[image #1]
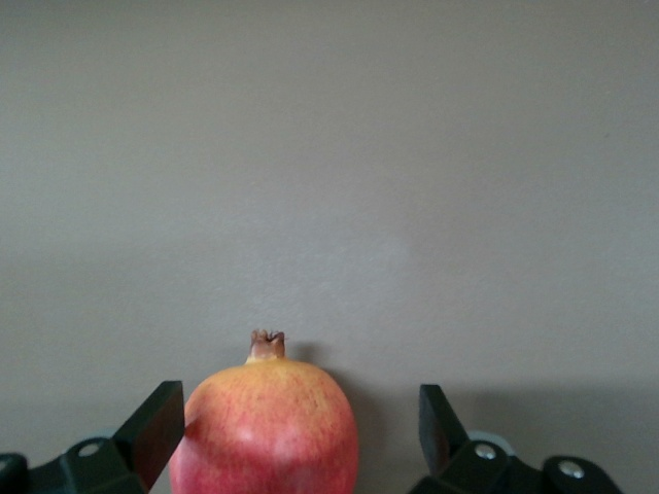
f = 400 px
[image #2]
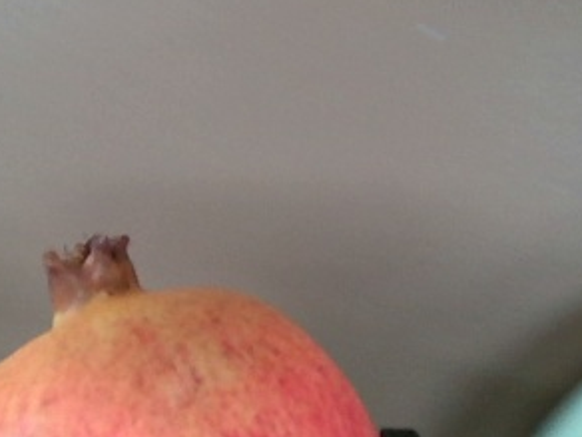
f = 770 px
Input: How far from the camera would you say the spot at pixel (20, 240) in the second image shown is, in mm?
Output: Approx. 268 mm
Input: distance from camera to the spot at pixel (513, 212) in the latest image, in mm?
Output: Approx. 289 mm
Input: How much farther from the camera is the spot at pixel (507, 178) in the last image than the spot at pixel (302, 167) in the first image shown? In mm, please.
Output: 46 mm
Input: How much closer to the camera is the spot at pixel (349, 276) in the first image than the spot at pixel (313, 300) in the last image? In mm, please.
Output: 64 mm
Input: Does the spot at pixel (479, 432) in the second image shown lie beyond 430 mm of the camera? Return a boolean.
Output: False
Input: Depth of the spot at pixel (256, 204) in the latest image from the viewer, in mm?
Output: Approx. 277 mm
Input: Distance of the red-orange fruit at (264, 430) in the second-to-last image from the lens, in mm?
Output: Approx. 143 mm
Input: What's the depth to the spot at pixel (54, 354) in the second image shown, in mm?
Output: Approx. 124 mm
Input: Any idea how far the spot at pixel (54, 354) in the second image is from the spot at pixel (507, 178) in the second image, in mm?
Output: Approx. 204 mm
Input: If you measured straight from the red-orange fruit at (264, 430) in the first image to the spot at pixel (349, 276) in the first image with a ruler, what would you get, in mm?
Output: Approx. 99 mm
